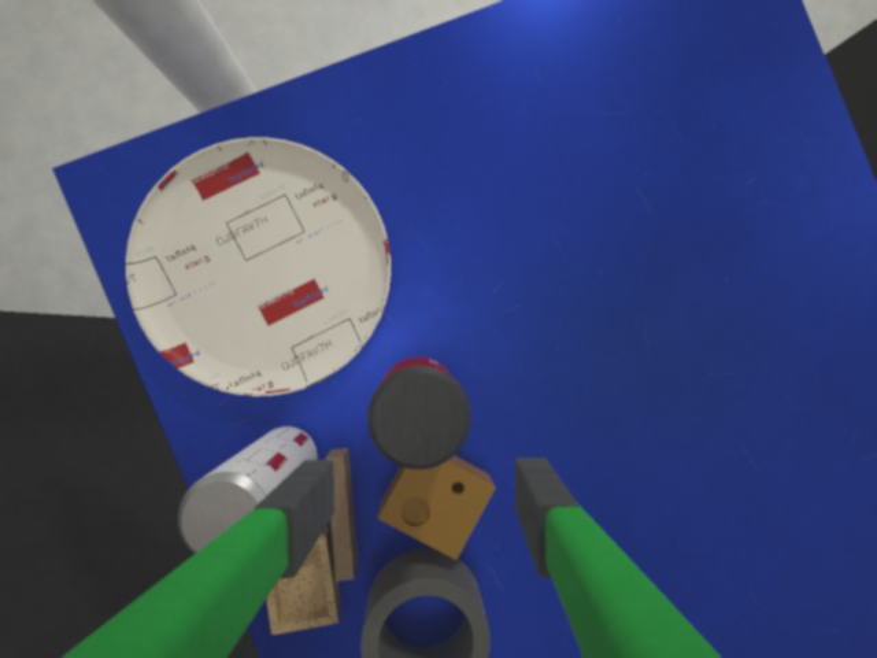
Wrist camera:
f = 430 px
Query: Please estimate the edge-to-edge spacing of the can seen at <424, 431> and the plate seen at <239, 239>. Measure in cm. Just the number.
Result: 3.1
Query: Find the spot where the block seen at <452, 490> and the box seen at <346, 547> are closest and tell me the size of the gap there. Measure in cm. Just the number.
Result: 2.4
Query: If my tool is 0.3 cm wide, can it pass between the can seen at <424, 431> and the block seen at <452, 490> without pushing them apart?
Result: yes
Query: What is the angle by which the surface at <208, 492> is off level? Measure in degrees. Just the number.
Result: 1
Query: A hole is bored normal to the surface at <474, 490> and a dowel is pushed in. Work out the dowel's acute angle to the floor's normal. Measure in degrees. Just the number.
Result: 0
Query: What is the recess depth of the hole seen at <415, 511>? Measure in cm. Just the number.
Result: 0.6
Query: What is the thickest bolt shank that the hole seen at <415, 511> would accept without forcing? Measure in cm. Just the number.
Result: 2.4
